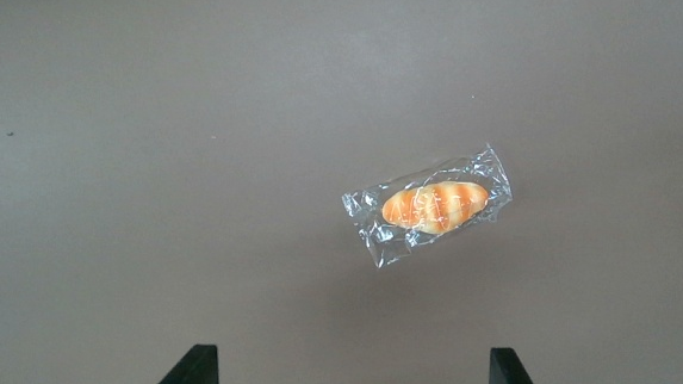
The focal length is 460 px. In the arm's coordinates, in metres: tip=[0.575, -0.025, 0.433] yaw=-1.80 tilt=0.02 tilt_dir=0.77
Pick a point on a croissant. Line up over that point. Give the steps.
Croissant: at (433, 209)
Where the gripper would land: (377, 170)
Offset right in the picture ≈ 0.069 m
Offset up in the picture ≈ -0.045 m
Picture right, in the arm's axes = (cos(yaw), sin(yaw)) = (cos(-1.80), sin(-1.80)) = (-0.227, -0.974)
Picture up, in the arm's axes = (-sin(yaw), cos(yaw)) = (0.974, -0.227)
Move = offset right × picture right + offset up × picture up = 0.069 × (-0.227, -0.974) + (-0.045) × (0.974, -0.227) = (-0.059, -0.057) m
Goal = tip + move = (0.575, -0.025) + (-0.059, -0.057) = (0.516, -0.082) m
Length of the move = √((-0.059)² + (-0.057)²) = 0.082 m
Lined up already (within 0.02 m)? 0.082 ≥ 0.02, so no
